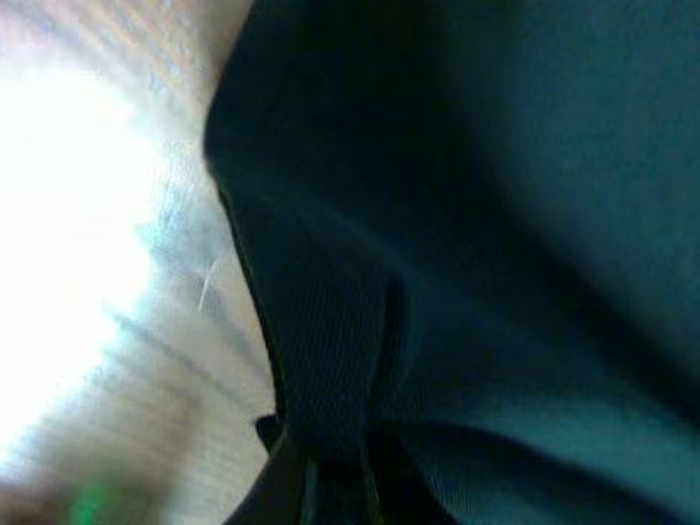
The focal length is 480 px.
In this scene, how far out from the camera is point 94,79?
5.99 inches

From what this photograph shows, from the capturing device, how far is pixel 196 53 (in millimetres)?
159

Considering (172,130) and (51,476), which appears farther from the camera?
(51,476)

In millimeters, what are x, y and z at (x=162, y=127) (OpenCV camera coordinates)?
(-66, -47, 164)

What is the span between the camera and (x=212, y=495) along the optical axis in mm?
228

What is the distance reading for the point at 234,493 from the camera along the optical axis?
23.2cm

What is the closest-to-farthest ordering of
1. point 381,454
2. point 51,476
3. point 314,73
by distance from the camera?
point 381,454, point 314,73, point 51,476

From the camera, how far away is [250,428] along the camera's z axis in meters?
0.222

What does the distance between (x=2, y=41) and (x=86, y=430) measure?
14.9 centimetres

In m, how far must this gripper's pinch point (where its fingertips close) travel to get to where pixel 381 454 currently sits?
0.024

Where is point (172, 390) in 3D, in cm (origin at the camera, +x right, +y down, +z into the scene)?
(-7.7, 5.5, 20.2)

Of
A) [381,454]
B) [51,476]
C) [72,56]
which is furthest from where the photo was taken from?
[51,476]

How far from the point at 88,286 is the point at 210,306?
0.046 meters

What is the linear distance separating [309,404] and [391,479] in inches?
1.05

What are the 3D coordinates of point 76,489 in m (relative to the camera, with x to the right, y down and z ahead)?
(-0.121, 0.100, 0.204)

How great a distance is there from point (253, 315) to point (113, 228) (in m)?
0.065

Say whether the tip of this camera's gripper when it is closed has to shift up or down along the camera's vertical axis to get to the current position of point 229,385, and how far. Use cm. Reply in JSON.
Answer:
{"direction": "down", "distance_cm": 2.1}

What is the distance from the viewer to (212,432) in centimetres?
21.6

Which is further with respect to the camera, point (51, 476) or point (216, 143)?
point (51, 476)

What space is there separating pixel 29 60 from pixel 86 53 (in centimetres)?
1.7

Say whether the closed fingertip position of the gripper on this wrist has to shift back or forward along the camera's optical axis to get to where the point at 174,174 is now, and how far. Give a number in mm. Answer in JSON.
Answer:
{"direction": "forward", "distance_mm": 76}

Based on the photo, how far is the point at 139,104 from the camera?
15.9 cm

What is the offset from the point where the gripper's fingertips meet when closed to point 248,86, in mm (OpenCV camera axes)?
(-33, -97, 73)

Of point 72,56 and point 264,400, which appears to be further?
point 264,400

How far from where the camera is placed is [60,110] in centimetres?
15.2

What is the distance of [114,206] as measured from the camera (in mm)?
168

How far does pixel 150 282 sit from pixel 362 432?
0.129 metres
